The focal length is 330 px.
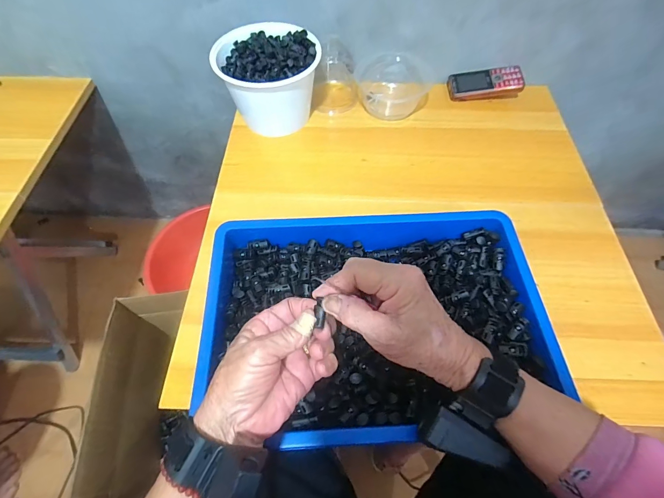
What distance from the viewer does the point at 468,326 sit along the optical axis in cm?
35.6

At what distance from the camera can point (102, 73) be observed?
667mm

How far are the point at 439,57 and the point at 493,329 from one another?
1.660 feet

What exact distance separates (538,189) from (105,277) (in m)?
1.138

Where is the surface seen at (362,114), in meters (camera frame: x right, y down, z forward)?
(0.057, -0.254, 0.622)

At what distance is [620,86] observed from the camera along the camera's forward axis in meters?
0.683

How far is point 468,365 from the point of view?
265 millimetres

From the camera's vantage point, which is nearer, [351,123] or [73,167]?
[351,123]

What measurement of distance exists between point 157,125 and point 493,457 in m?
0.876

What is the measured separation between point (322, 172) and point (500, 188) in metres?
0.288

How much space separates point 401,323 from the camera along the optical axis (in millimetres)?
263

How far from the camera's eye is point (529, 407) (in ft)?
0.848

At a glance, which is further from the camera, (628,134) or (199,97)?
(628,134)

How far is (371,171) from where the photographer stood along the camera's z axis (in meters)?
0.544

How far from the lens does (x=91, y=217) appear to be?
113.4 centimetres

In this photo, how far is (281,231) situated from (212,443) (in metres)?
0.254

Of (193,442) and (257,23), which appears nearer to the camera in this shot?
(193,442)

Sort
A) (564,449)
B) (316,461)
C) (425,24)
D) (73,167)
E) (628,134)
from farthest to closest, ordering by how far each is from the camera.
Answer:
(73,167) → (628,134) → (425,24) → (316,461) → (564,449)

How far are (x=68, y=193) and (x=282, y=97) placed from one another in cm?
85.2

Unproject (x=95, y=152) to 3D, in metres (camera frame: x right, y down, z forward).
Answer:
(-0.625, -0.256, 0.874)

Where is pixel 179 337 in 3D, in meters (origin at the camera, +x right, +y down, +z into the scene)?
(-0.189, 0.110, 0.408)

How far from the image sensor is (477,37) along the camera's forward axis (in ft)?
1.935

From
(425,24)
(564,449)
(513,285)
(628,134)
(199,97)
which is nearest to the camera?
(564,449)
